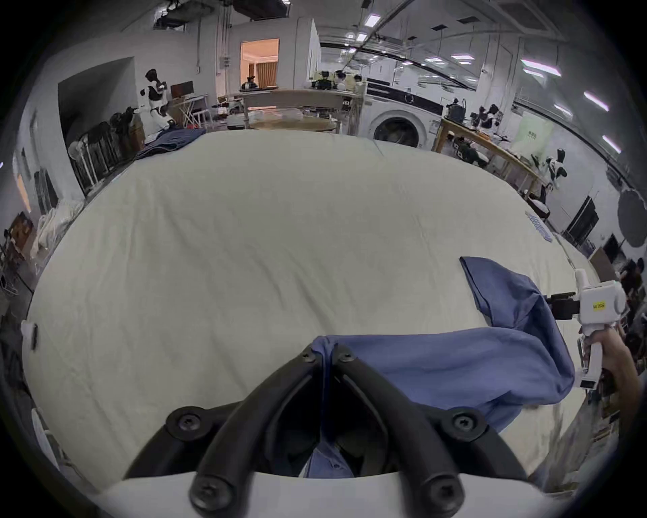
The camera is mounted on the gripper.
Input: dist the point at (405, 223) to the point at (348, 129)?
(a) 3.06 metres
(b) 14.63 metres
(c) 6.69 metres
(d) 1.40 metres
Output: d
Input: Need depth of the point at (259, 199) from the camera.
(a) 0.70 metres
(b) 0.33 metres
(c) 0.16 metres
(d) 0.07 metres
Output: b
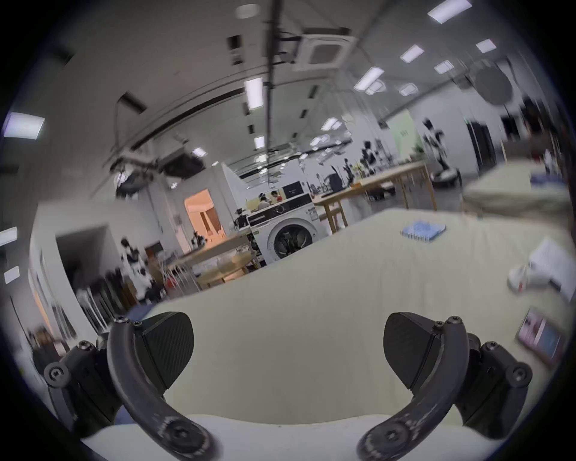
Input: dist the point at (346, 252) to the point at (293, 116)?
(a) 42.11 metres
(b) 26.17 metres
(c) 16.26 metres
(d) 10.10 metres
Output: d
Input: Need depth of the point at (293, 116) from the camera.
(a) 17.85 metres
(b) 8.37 metres
Output: b
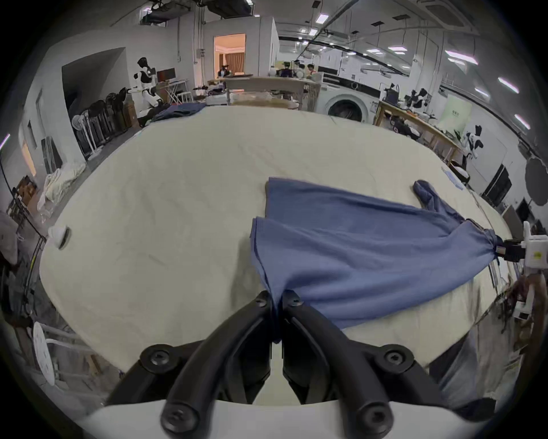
Input: dist the point at (208, 302) to the point at (364, 91)?
(a) 0.31 metres
(b) 0.99 metres
(c) 1.76 metres
(d) 0.56 metres
Output: c
Input: Need depth of the point at (208, 302) from the camera.
(a) 0.32 metres
(b) 0.18 metres
(c) 0.10 metres
Output: b
